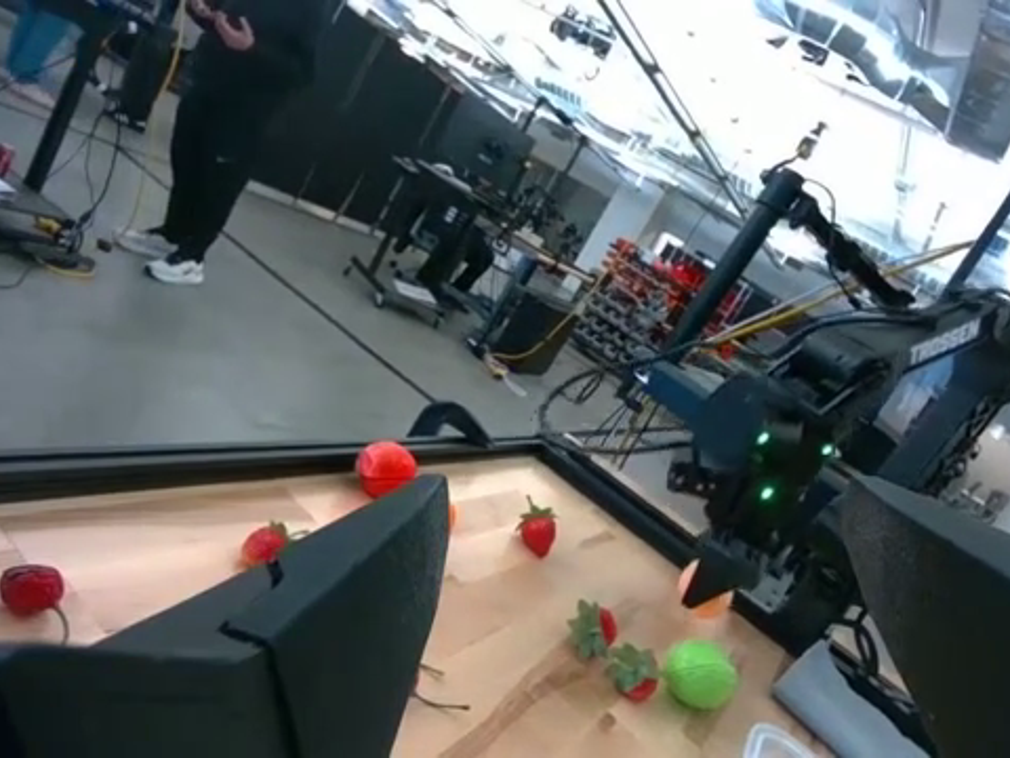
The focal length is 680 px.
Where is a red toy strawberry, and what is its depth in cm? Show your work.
Location: (594, 630)
Edge pixels: (581, 655), (603, 607)
Size in pixels = √((603 - 581)² + (655 - 607)²) = 53 px
Physical size ≈ 3.7 cm
Depth = focal length · physical size / size in pixels = 680 · 3.7 / 53 = 47.5 cm
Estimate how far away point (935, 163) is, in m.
4.200
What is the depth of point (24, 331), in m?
2.026
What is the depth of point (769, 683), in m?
0.623
